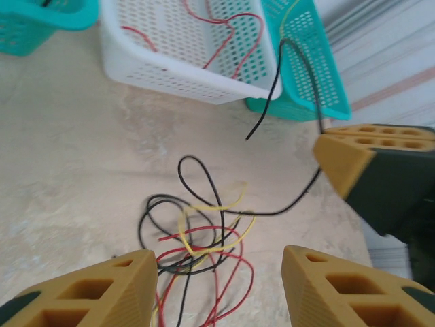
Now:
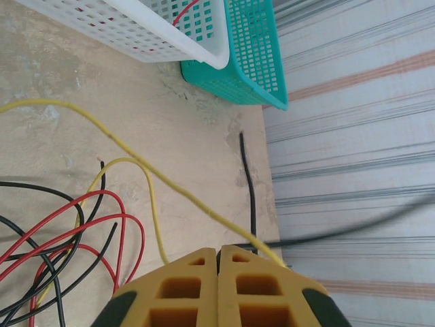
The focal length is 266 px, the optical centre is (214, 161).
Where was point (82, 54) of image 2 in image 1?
[176, 108]
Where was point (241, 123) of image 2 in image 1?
[308, 138]
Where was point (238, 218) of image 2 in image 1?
[315, 224]
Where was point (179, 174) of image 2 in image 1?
[254, 187]
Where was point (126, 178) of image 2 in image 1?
[213, 191]
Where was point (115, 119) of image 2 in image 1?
[201, 149]
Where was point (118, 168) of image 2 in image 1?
[207, 184]
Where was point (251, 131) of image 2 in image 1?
hidden
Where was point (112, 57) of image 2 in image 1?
[195, 105]
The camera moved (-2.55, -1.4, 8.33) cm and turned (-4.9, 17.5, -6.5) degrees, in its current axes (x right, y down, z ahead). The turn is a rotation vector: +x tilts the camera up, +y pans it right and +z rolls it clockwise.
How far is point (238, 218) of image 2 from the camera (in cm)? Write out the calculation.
Same point in image 1: (315, 224)
Lens distortion: small
Corrected for the turn = (315, 224) rotated by (4.9, -17.5, 6.5) degrees = (223, 203)
Disparity in x = 223 − 238 = -15 px
Pixels from centre = 223 − 214 = 9 px
Depth = (focal length × move right − pixels from centre × move ahead) / disparity = (266 × (-2.55) − 9 × 8.33) / (-15) = (-678.3 − 74.97) / (-15) = -753.27 / (-15) = 50.2 cm
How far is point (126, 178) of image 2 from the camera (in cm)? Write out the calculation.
Same point in image 1: (213, 191)
Lens distortion: small
Corrected for the turn = (213, 191) rotated by (4.9, -17.5, 6.5) degrees = (127, 164)
Disparity in y = 164 − 178 = -14 px
Pixels from centre = 164 − 161 = 3 px
Depth = (focal length × move down − pixels from centre × move ahead) / disparity = (266 × (-1.4) − 3 × 8.33) / (-14) = (-372.4 − 24.99) / (-14) = -397.39 / (-14) = 28.4 cm
